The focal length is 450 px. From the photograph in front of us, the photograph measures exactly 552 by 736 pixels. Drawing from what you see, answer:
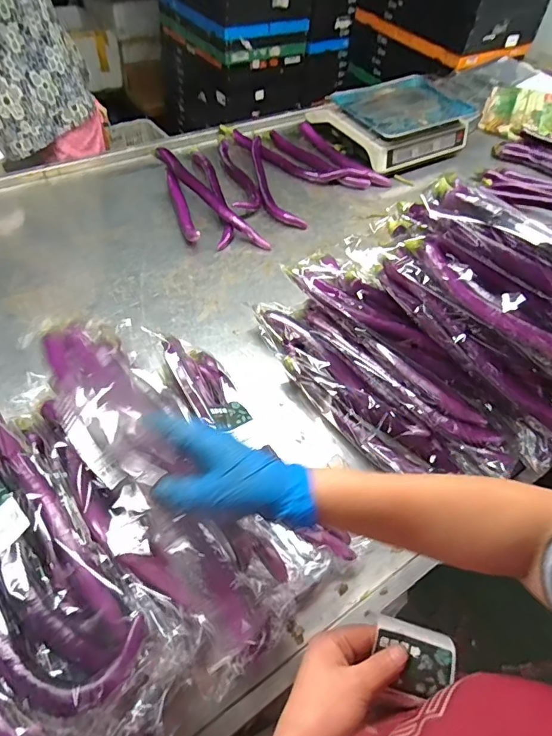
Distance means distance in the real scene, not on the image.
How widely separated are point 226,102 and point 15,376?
1.722 metres

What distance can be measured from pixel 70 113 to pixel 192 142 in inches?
11.39

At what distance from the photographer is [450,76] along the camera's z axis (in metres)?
1.647

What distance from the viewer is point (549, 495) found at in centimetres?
34.9

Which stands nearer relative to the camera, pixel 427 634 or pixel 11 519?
pixel 427 634

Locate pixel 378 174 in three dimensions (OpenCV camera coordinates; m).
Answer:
(0.252, -0.474, 1.107)

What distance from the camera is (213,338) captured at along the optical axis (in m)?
0.766

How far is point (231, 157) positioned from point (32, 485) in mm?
933

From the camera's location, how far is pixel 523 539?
341 millimetres

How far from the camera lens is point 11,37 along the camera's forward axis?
922mm

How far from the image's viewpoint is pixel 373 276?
26.90 inches

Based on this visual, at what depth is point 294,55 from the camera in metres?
1.992

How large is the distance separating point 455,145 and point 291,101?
114.9 cm

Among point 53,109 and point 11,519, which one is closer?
point 11,519

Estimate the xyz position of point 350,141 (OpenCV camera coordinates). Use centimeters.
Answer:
(19.3, -58.8, 117.4)

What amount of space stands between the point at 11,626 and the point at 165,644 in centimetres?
12.7

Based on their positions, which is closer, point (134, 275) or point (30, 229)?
point (134, 275)

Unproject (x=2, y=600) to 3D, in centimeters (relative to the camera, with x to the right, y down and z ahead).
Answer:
(-23.3, 19.8, 38.5)

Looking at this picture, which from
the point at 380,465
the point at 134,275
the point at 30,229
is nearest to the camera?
the point at 380,465

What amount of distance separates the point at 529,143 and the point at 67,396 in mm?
1384

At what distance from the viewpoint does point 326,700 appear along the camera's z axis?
12.42 inches

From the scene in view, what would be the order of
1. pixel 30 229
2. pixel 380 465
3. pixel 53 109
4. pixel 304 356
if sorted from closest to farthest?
pixel 380 465
pixel 304 356
pixel 53 109
pixel 30 229

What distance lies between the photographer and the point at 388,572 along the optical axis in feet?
1.763
